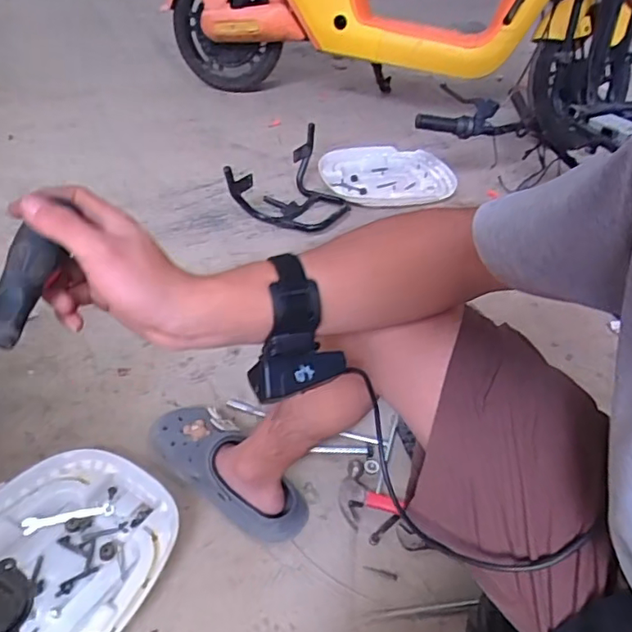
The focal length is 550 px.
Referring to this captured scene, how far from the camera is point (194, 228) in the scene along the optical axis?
1.308 metres

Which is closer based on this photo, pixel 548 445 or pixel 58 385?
pixel 548 445

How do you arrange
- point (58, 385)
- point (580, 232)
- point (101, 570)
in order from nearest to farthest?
point (580, 232)
point (101, 570)
point (58, 385)

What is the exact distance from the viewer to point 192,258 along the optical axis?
1207 mm

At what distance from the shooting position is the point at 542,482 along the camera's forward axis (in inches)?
17.58

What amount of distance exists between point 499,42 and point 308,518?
4.703 ft

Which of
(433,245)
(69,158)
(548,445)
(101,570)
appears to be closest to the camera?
(433,245)

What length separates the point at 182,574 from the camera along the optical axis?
2.394 ft

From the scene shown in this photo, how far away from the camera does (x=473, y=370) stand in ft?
1.543

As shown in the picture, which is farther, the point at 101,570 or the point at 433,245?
the point at 101,570

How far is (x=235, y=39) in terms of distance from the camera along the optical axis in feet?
6.212

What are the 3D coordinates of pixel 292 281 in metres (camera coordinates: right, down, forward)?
(-0.017, -0.025, 0.393)

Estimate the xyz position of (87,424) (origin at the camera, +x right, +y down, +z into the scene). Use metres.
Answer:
(-0.366, 0.173, 0.886)

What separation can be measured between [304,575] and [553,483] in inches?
16.29

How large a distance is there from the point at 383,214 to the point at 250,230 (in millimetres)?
350

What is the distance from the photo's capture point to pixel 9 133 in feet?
5.121

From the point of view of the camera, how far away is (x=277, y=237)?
1308 millimetres

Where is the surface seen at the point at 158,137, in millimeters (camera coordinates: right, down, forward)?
(-459, -518, 1615)

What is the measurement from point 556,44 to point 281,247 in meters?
0.935

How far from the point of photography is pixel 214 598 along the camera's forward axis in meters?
0.710

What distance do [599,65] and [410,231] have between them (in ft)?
3.513

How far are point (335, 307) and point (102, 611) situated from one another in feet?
1.683

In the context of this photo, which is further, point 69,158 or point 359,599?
point 69,158
